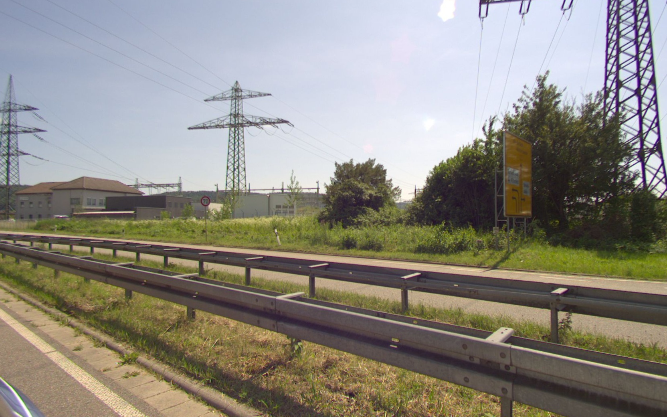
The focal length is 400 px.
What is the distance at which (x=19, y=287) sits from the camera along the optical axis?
319 inches

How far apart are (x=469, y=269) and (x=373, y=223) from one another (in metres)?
14.2

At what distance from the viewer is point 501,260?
1529 centimetres

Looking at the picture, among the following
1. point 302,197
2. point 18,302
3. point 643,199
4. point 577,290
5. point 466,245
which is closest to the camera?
point 18,302

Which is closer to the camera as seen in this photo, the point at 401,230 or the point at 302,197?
the point at 401,230

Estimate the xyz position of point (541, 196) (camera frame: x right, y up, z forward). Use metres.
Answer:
(12.39, 0.68, 23.57)

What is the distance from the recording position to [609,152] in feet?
65.8

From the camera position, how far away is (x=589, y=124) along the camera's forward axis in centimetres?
2208

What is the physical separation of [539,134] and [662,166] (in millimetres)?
9771

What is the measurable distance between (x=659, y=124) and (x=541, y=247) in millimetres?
15840

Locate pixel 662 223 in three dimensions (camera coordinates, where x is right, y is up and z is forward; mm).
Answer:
(15439, -668, 18459)

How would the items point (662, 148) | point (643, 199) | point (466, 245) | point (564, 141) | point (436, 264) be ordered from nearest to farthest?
point (436, 264)
point (466, 245)
point (643, 199)
point (564, 141)
point (662, 148)

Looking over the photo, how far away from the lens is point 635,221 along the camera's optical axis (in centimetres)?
1921

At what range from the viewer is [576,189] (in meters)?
23.2

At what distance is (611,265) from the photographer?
13.1m

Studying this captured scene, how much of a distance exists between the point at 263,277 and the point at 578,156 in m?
18.2

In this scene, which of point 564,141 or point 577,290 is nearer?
point 577,290

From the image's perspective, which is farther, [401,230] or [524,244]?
[401,230]

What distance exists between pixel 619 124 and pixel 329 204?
21.0 metres

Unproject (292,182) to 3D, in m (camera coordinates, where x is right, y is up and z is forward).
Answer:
(-3.85, 2.39, 37.98)

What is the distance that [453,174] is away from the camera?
2519 centimetres

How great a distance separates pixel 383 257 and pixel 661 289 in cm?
1012

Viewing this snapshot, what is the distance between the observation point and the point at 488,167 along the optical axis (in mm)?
23886
